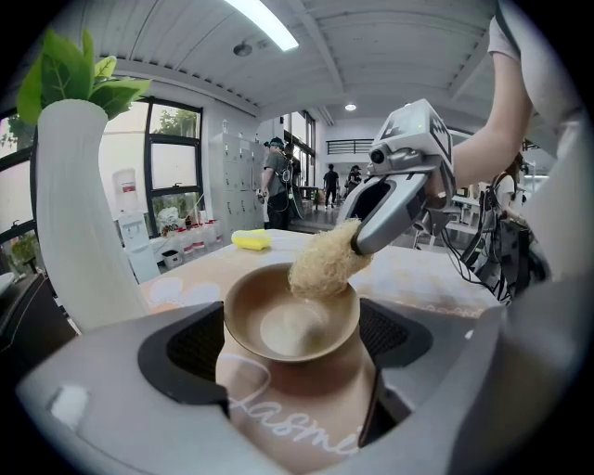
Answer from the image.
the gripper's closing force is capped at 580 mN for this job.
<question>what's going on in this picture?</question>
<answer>a hand-held gripper is holding a tan, fibrous scrubber over a brown bowl at a table, with a white vase, a yellow item and a few people in the background.</answer>
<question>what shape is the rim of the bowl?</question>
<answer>round</answer>
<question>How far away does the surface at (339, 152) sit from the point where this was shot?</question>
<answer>about 670 cm</answer>
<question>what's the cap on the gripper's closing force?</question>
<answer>the closing force is capped at 580 mN.</answer>
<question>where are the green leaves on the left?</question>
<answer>the green leaves are in the tall white vase.</answer>
